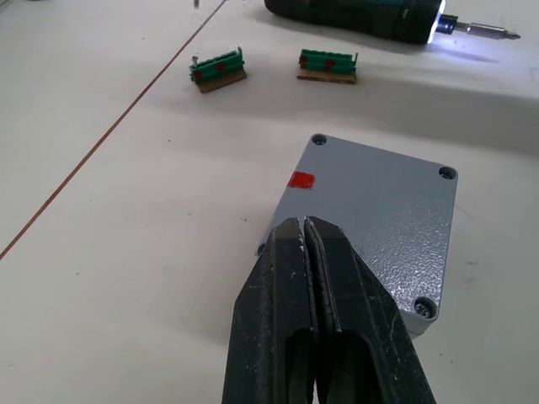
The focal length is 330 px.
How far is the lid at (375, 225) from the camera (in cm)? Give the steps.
True size ≈ 7.2 cm
Opposite edges: (287, 185), (447, 259)
Size in pixels = √((447 − 287)² + (259 − 185)²) = 176 px
Distance from the camera = focal length × true size ÷ size in pixels = 330 × 7.2 ÷ 176 = 13.5 cm
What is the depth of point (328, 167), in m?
0.158
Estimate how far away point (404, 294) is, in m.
0.120
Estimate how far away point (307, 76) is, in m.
0.279
